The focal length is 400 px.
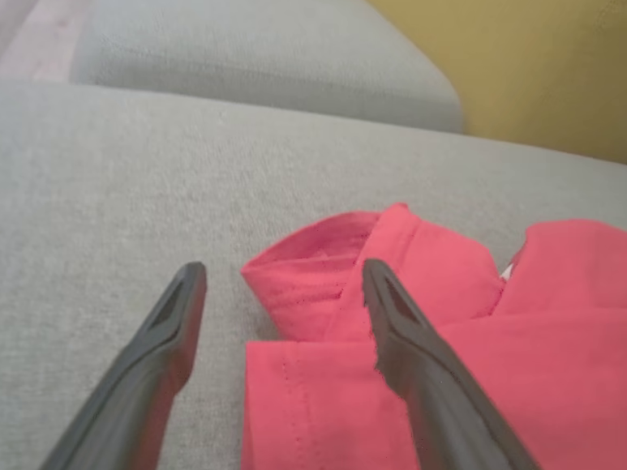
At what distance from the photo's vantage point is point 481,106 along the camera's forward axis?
2.195 feet

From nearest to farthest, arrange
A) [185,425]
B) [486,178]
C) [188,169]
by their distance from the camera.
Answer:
[185,425] → [188,169] → [486,178]

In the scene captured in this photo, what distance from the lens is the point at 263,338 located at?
0.522 ft

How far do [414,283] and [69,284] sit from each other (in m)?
0.137

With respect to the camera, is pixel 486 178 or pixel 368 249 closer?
pixel 368 249

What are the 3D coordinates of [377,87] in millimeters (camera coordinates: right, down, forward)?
(88, -203, 553)

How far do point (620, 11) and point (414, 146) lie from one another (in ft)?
1.336

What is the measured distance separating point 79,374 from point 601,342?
0.181 meters

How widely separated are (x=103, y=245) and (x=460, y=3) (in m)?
0.771

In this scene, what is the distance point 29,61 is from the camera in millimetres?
969

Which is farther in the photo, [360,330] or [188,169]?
[188,169]

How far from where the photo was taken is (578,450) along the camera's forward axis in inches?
4.75

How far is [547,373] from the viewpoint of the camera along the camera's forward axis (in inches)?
5.04

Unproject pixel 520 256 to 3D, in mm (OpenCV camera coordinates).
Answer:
(86, 9, 171)

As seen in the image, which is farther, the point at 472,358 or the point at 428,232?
the point at 428,232

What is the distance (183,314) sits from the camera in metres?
0.084

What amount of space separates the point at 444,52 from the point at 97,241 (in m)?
0.748

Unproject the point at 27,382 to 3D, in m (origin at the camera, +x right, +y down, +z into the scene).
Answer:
(-0.094, 0.049, 0.121)

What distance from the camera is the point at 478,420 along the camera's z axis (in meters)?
0.064

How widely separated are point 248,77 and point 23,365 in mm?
430

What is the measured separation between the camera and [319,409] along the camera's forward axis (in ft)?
0.373

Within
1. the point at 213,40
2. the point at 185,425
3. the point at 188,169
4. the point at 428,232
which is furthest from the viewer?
the point at 213,40

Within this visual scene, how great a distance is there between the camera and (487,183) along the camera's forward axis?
0.324 m
